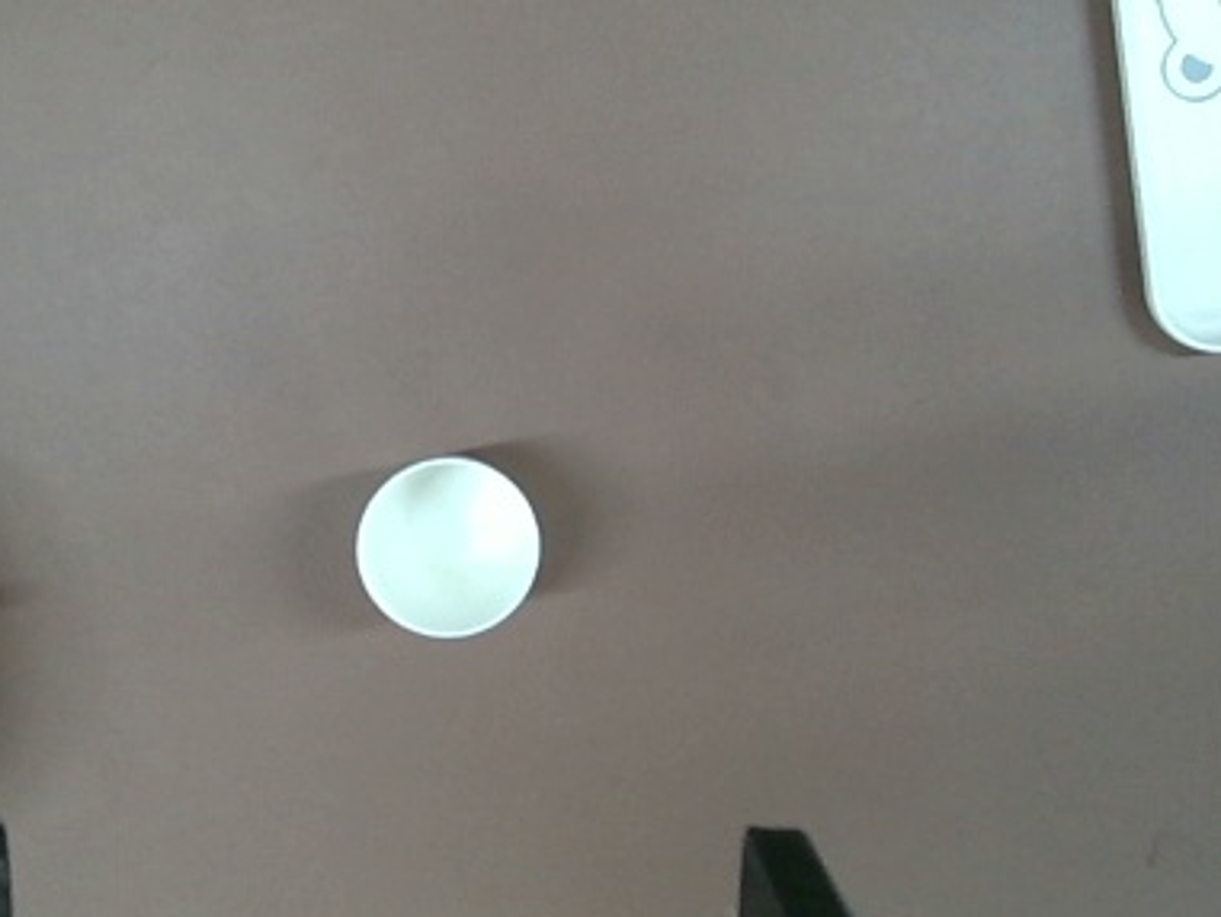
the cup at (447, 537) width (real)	0.08 meters
